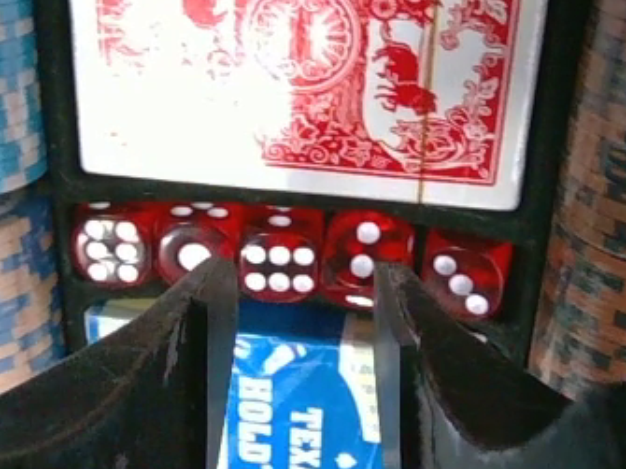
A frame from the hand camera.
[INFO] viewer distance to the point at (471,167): 159 mm
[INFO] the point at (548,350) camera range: 163 mm
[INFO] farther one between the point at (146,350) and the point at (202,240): the point at (202,240)
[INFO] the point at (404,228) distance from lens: 169 mm
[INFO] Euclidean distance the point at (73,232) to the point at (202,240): 28 mm
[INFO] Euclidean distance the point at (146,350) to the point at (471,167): 84 mm
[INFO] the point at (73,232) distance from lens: 176 mm
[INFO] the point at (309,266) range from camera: 173 mm
